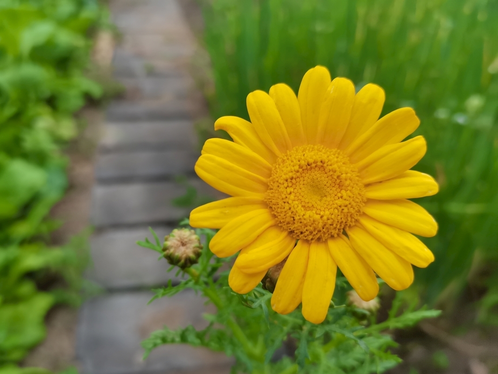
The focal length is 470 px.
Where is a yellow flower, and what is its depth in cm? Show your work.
Position in the image: (317, 192)
Endpoints: (209, 139), (432, 256)
Span in the image = √((432 - 209)² + (256 - 139)²) = 252 px
Physical span ≈ 6.1 cm
Distance from the camera = focal length × physical span / span in the image = 470 × 6.1 / 252 = 11.4 cm
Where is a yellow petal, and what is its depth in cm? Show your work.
Position in the image: (318, 282)
Endpoints: (314, 323), (322, 242)
Span in the image = √((322 - 314)² + (323 - 242)²) = 81 px
Physical span ≈ 1.9 cm
Distance from the camera = focal length × physical span / span in the image = 470 × 1.9 / 81 = 11.0 cm
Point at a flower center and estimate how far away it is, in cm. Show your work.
Position in the image: (314, 192)
Endpoints: (272, 169), (358, 215)
Span in the image = √((358 - 272)² + (215 - 169)²) = 98 px
Physical span ≈ 2.4 cm
Distance from the camera = focal length × physical span / span in the image = 470 × 2.4 / 98 = 11.5 cm
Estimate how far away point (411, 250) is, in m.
0.106
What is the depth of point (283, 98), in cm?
11.5
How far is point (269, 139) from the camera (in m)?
0.116
